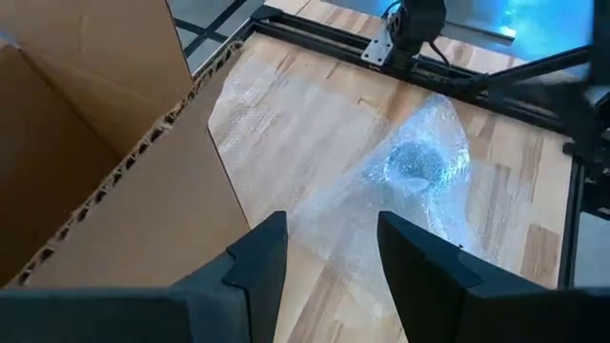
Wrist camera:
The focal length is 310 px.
So how far away from us is the surface at (149, 117) in this picture (centimetres)? 32.2
How far back from the lens is the surface at (41, 69) (centimetres)? 34.5
Ranking the surface at (156, 86) and the surface at (241, 77) by distance from the camera, which comes out farther? surface at (241, 77)
Distance between the surface at (573, 252) and the surface at (41, 69) please
Use centimetres. 76.5
In this picture, how far from the camera is the surface at (535, 70) (centimetres)? 51.1
Now find how far the surface at (241, 77) is from the surface at (149, 117). Use centimetres. 38.9
